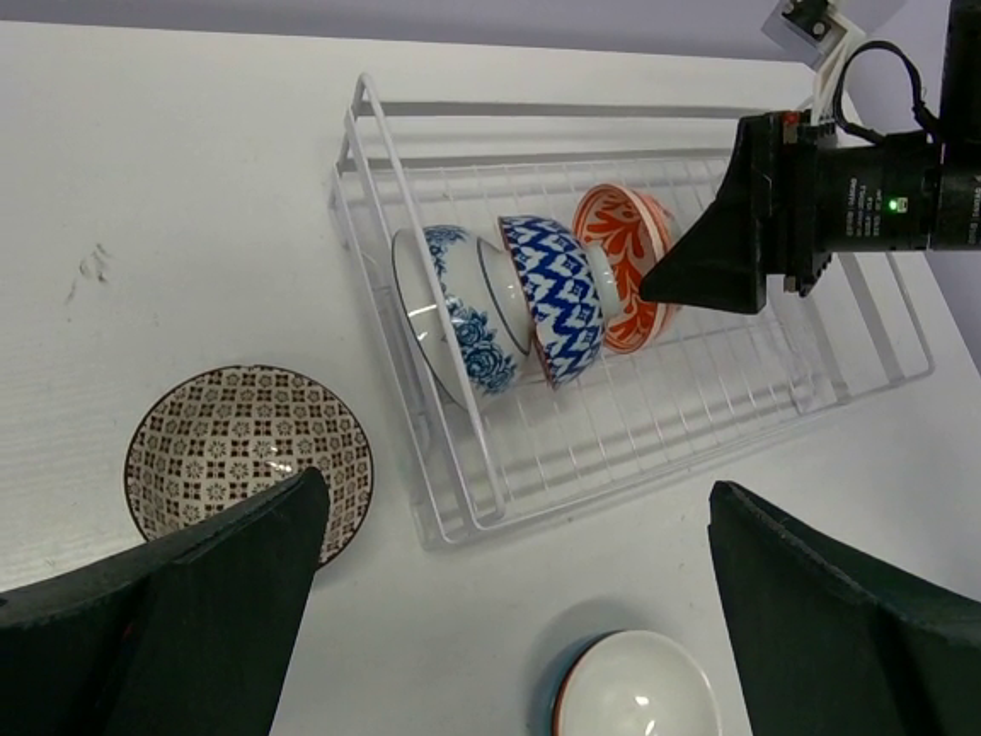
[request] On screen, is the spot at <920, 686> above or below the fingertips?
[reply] Below
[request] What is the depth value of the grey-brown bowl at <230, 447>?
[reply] About 380 millimeters
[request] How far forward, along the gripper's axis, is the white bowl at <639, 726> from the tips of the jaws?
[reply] About 44 millimeters
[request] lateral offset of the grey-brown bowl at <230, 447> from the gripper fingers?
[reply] 174 millimeters left
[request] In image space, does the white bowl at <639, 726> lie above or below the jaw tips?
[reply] Below
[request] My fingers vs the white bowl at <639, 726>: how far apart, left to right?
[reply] 72 millimeters right
